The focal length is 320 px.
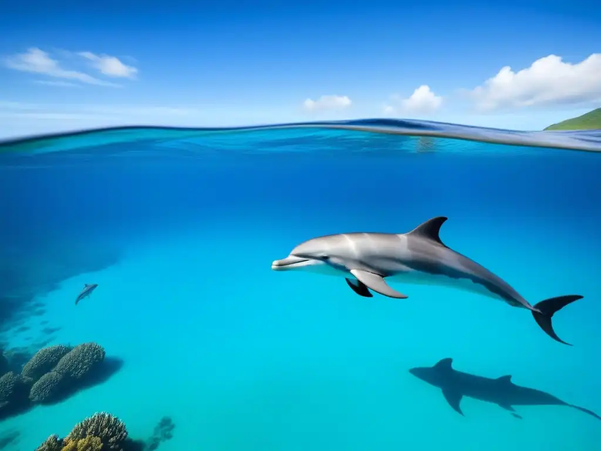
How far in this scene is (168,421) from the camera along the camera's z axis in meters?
6.34

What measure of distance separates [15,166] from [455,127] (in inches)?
1140

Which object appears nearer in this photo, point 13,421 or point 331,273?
point 331,273

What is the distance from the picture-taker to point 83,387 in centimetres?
785

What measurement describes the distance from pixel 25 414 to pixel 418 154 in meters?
27.2

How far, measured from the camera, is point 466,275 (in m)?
4.89

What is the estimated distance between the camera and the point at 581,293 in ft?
36.4

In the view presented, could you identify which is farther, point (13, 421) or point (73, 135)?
point (73, 135)

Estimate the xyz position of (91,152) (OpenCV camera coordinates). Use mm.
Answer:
(-14034, -4862, 21656)

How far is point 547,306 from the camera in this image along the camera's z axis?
500cm

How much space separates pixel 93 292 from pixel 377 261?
14001mm

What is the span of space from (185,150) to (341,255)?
22.2 metres

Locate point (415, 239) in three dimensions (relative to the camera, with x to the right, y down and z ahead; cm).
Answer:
(176, 21, 496)

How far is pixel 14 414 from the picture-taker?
7.28 meters

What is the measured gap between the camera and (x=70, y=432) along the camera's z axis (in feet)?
19.5

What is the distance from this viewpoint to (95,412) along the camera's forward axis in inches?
256

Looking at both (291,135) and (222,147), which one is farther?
(222,147)

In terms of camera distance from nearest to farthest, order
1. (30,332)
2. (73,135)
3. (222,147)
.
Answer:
(30,332) → (73,135) → (222,147)

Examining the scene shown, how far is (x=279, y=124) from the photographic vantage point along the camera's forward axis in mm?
15000

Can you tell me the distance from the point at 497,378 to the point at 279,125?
12.7 metres

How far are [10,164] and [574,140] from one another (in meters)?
33.0

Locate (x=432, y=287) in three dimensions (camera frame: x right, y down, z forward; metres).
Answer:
(4.91, 2.31, 12.03)

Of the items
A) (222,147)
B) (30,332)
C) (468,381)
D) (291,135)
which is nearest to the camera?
(468,381)
